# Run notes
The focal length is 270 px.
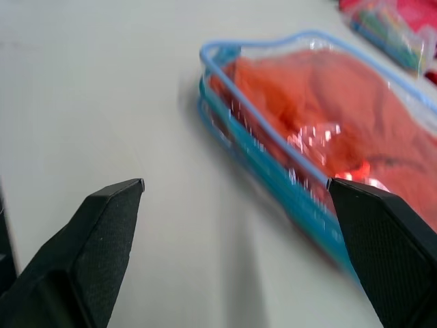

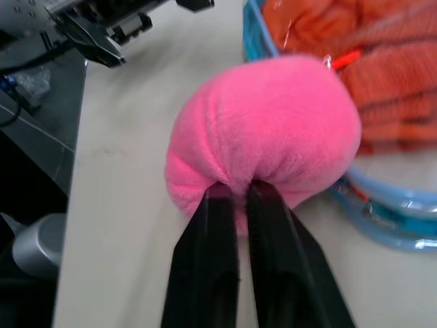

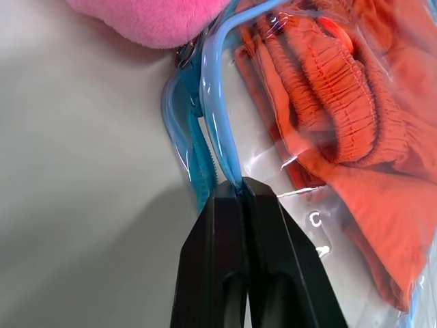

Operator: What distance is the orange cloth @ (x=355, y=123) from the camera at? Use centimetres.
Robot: roughly 12.4cm
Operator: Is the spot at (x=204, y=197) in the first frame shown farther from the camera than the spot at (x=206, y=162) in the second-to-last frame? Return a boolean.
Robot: true
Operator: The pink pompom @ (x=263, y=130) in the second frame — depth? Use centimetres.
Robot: roughly 8.5cm
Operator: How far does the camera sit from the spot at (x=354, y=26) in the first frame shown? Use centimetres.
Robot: roughly 51.3cm
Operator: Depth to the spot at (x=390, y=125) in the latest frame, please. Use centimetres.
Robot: roughly 13.0cm
